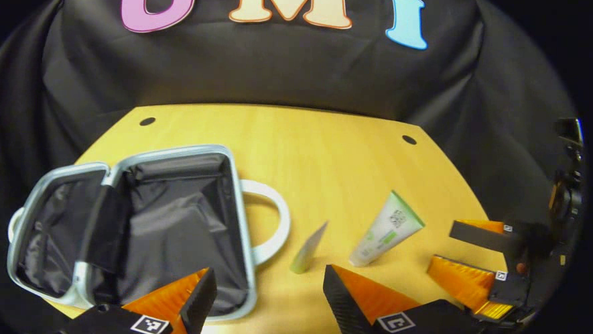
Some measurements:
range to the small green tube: 23.9 centimetres.
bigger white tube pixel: 387,229
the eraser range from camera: Not in the image.
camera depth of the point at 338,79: 61.9 centimetres.
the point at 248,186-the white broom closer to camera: Can't see any white broom.
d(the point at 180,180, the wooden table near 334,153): 35.7 centimetres.
